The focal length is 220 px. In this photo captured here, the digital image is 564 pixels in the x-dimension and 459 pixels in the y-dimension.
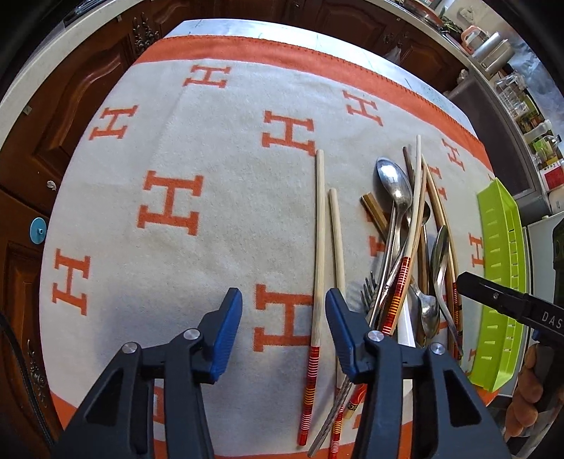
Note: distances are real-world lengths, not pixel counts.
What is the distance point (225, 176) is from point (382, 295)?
5.30 inches

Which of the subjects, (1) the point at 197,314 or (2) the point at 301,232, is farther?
(2) the point at 301,232

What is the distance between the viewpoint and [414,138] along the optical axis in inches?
7.86

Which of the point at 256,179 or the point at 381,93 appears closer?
the point at 256,179

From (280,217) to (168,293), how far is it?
0.09 metres

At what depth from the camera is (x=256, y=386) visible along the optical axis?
0.372 ft

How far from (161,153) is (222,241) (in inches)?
3.30

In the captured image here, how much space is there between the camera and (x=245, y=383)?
112 mm

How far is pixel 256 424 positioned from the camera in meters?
0.10

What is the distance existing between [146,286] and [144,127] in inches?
5.00

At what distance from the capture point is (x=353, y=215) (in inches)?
6.07

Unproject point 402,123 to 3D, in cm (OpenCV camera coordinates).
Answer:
(14.5, -13.8, 20.2)

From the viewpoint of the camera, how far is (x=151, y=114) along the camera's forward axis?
13.9 cm

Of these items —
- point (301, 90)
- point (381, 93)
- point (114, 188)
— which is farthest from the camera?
point (381, 93)

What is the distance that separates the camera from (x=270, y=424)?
10.7cm

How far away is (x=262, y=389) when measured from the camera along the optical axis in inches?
4.47

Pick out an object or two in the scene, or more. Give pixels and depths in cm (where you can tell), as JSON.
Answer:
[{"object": "green tray", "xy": [501, 247]}, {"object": "H-patterned cloth", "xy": [176, 148], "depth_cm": 13.7}]

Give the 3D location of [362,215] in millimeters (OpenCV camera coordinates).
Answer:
(63, -18, 156)
